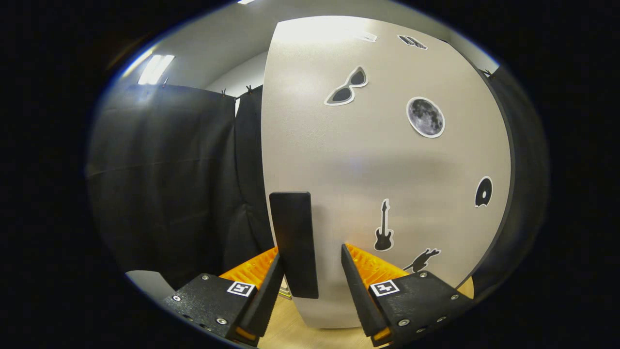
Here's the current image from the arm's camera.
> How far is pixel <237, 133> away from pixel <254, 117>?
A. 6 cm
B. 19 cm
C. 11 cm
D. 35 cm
B. 19 cm
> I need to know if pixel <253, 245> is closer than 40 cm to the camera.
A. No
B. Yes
A. No
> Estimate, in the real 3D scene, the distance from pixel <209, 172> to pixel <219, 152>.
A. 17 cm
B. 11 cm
A. 17 cm
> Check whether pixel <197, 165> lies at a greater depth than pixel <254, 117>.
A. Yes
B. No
B. No
